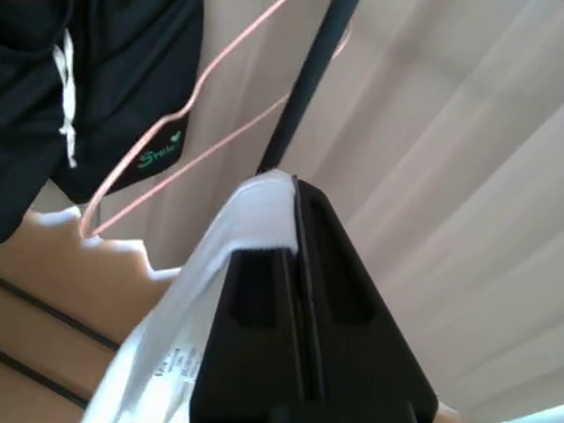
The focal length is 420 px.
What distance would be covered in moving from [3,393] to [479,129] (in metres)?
1.263

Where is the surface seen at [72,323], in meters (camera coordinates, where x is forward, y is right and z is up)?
(1.188, -0.610, -0.327)

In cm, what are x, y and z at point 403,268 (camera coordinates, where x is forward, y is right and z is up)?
(107.3, 30.0, -14.3)

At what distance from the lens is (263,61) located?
843mm

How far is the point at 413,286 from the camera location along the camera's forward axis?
1109 mm

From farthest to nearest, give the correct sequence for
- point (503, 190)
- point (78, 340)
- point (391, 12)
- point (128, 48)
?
point (78, 340), point (503, 190), point (391, 12), point (128, 48)

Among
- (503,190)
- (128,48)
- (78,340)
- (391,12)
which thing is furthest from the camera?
(78,340)

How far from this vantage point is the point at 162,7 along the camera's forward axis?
1.699 feet

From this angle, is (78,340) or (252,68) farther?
(78,340)

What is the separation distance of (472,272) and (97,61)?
2.949 ft

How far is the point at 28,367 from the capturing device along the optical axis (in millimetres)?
1084

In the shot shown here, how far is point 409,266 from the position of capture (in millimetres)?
1063

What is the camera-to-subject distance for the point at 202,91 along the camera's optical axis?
36.11 inches

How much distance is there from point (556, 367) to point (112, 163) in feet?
3.985

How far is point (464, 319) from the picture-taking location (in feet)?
3.722

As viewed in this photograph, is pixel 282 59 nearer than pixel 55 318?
Yes

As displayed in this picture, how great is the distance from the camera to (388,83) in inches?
30.86

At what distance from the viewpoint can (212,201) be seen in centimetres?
117.8

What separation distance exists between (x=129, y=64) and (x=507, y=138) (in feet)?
2.127

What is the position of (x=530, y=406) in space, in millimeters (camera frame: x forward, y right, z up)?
(1303, 744, -586)

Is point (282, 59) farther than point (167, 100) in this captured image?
Yes

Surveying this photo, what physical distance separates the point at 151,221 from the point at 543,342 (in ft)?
3.652

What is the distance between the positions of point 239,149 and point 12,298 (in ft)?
2.665
